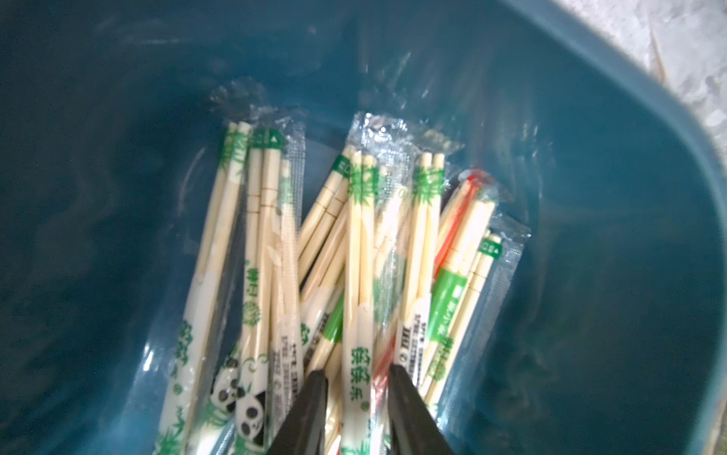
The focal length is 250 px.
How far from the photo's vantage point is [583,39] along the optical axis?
45 millimetres

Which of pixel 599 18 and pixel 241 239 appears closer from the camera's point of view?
pixel 241 239

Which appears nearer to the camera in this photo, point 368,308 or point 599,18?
point 368,308

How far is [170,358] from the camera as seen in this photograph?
3.55 inches

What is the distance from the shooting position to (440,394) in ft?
0.35

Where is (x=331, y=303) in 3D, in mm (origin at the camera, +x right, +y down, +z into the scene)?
(-9, 23, 89)

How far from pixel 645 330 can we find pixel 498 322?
4.6cm

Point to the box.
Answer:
(589, 236)

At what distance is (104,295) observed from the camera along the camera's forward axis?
0.07 metres

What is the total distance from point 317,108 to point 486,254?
0.09 m

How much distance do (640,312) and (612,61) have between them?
6.7 centimetres

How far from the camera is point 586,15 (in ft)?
0.39

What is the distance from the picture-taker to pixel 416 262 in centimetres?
9.1

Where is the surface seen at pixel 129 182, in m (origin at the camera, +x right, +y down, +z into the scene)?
(-0.063, -0.013, 0.071)

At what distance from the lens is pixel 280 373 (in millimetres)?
82

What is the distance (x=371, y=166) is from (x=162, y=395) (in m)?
0.11

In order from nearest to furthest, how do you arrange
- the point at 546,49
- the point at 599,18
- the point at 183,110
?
the point at 546,49
the point at 183,110
the point at 599,18

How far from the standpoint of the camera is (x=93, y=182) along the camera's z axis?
6.1 centimetres
